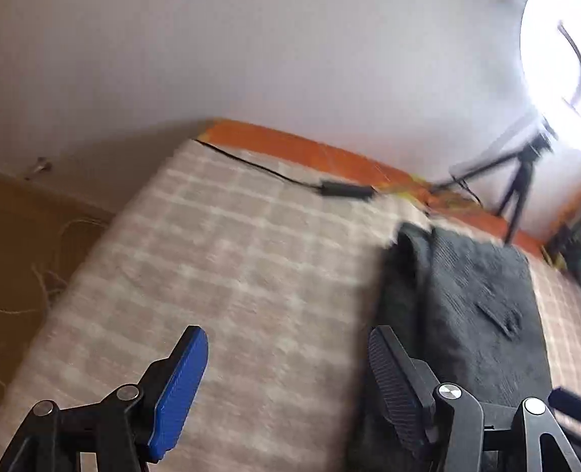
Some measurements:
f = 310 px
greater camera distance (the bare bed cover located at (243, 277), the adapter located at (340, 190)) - the adapter
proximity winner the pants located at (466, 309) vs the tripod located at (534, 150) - the pants
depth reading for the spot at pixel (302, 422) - 192mm
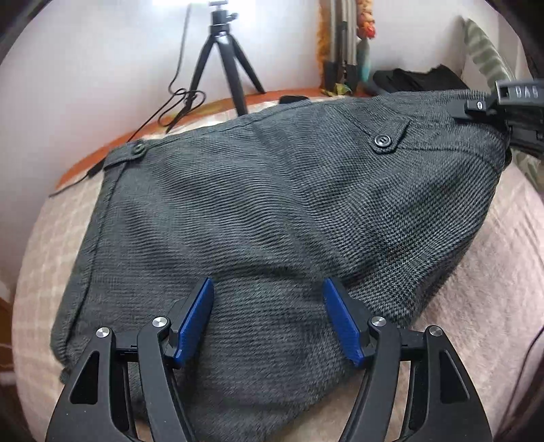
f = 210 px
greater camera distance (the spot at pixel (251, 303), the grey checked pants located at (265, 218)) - the grey checked pants located at (265, 218)
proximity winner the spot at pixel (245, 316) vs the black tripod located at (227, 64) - the spot at pixel (245, 316)
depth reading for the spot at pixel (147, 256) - 136mm
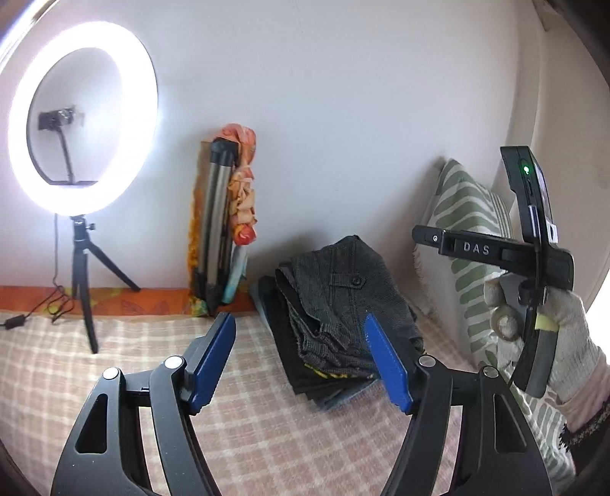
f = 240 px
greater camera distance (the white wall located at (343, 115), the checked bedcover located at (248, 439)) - the white wall
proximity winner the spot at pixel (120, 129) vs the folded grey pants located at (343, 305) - the spot at pixel (120, 129)
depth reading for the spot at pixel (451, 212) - 529mm
